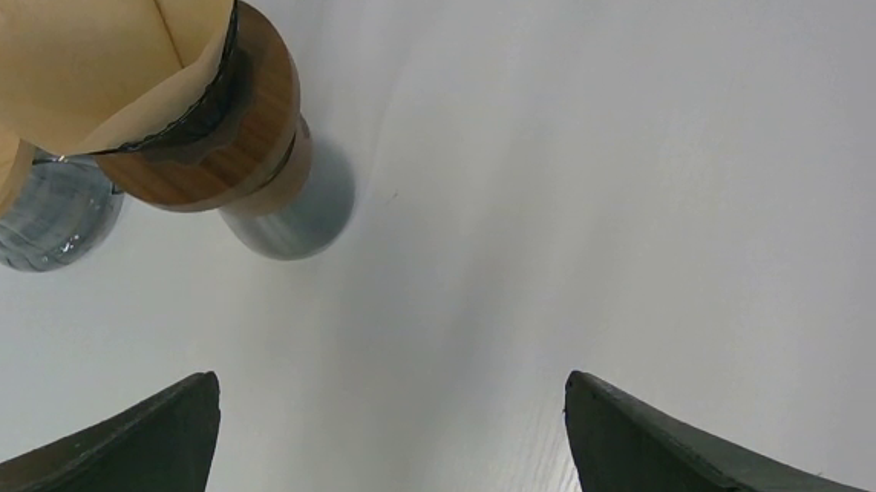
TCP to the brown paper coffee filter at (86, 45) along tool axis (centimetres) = 14.5
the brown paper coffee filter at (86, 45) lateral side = left
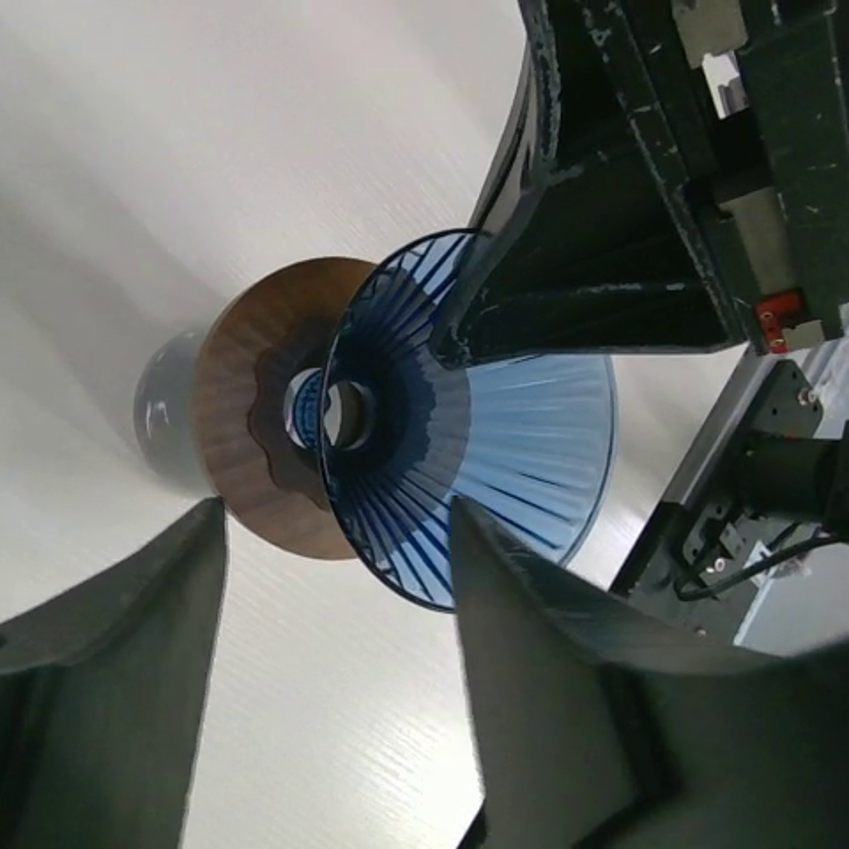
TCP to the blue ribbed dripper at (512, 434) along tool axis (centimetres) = 5.0
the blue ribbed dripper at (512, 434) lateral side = right
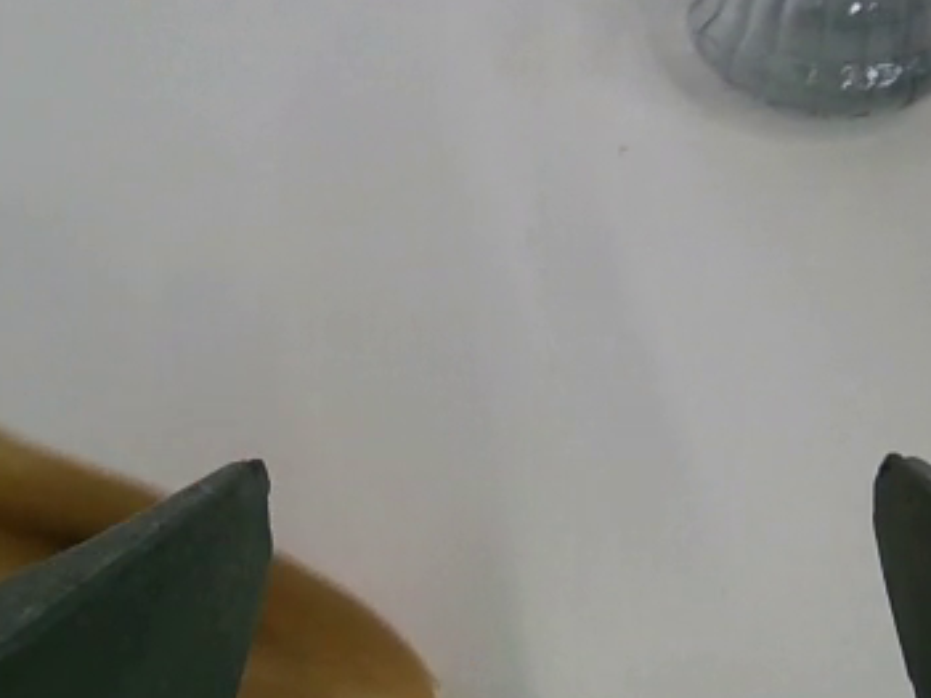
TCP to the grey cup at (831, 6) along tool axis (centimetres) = 24.0
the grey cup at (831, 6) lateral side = right
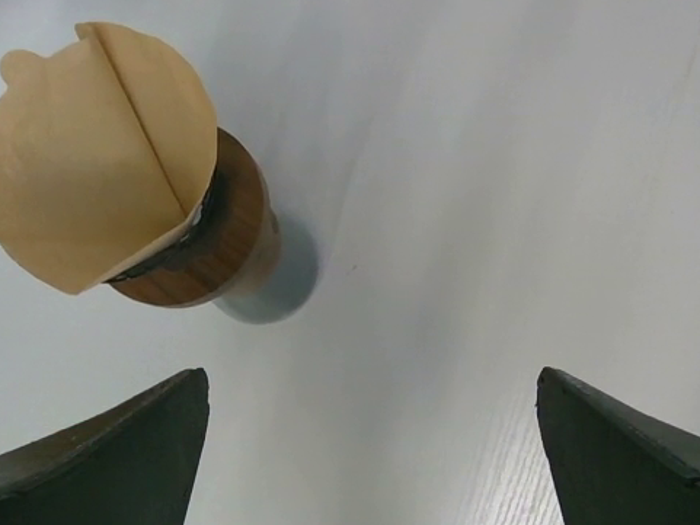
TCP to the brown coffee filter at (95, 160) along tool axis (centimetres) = 13.5
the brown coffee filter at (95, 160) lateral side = left
